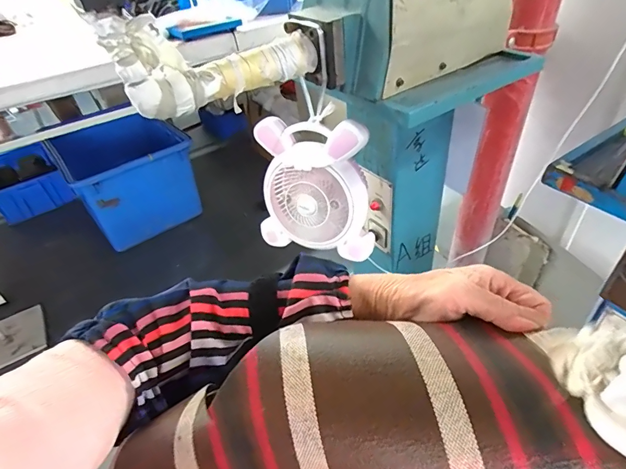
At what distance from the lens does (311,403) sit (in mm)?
202

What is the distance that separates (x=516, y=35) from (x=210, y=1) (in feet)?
4.651

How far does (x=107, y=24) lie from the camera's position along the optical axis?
47.3 cm

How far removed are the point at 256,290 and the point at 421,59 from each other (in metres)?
0.540

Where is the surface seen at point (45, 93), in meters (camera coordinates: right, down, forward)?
(-0.938, -0.494, 1.379)

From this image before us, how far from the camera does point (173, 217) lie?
6.576ft

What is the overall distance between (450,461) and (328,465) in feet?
0.190

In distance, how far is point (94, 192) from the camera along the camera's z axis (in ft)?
5.579

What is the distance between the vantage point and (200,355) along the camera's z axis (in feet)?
0.932

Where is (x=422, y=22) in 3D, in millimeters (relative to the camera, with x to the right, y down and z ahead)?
(175, -341, 632)

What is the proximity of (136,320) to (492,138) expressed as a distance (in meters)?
1.089

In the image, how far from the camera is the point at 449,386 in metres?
0.198

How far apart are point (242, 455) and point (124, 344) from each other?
121mm

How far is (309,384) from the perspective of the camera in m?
0.207

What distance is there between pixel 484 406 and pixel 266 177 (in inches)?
27.71

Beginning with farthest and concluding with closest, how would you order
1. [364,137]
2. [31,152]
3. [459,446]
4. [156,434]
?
[31,152], [364,137], [156,434], [459,446]

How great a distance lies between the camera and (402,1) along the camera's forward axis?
59.3 cm

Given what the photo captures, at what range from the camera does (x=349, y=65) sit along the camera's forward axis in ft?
2.174

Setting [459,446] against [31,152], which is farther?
[31,152]

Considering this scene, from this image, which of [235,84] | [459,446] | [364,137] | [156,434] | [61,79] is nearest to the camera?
[459,446]

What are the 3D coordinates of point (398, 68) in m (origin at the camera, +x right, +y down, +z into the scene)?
(0.139, -0.270, 0.638)

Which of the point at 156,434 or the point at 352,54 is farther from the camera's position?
the point at 352,54

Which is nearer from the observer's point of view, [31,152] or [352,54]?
[352,54]
